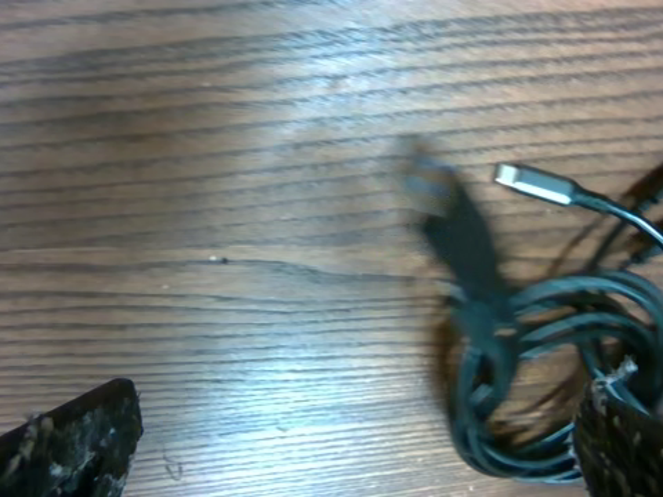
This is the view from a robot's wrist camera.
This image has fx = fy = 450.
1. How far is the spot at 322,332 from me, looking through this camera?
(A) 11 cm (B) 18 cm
(B)
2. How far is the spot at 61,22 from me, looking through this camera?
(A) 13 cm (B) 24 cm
(A)
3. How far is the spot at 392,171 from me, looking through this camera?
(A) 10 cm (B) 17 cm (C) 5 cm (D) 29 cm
(B)
